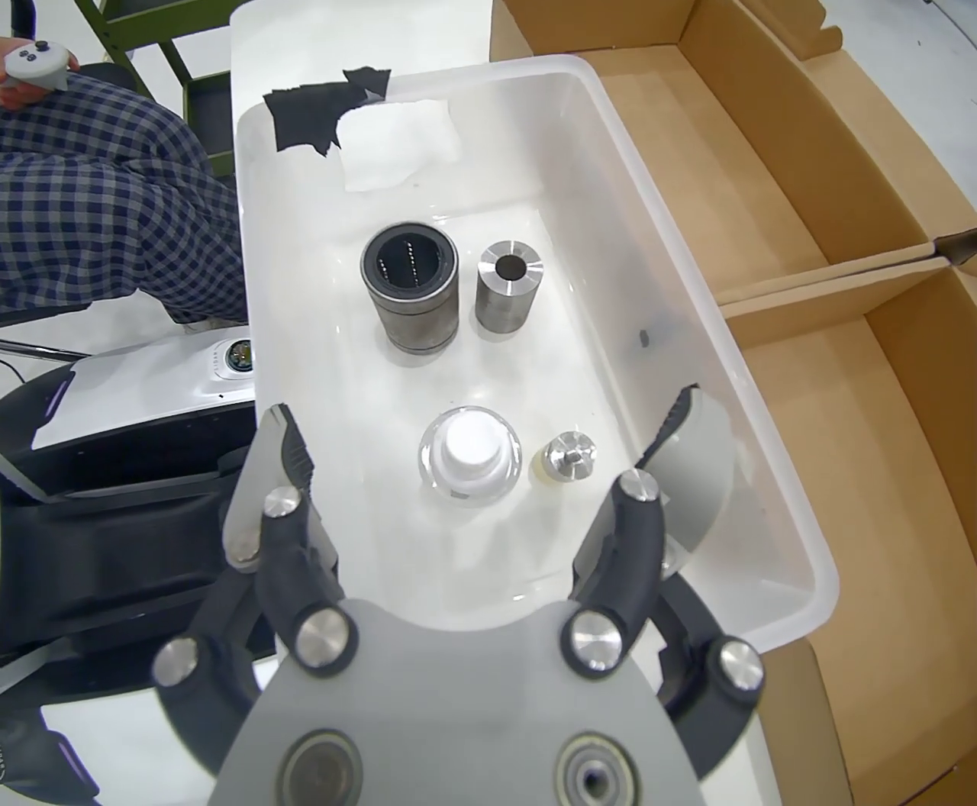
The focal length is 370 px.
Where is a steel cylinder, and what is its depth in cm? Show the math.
Position in the image: (510, 285)
Edges: (477, 276), (534, 298)
Size in the image = √((534 − 477)² + (298 − 276)²) = 61 px
Actual size ≈ 3.5 cm
Depth = focal length × actual size / size in the image = 370 × 3.5 / 61 = 21.2 cm
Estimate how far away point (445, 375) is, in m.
0.25
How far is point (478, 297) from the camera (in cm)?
23.6
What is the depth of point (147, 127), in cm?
42.8
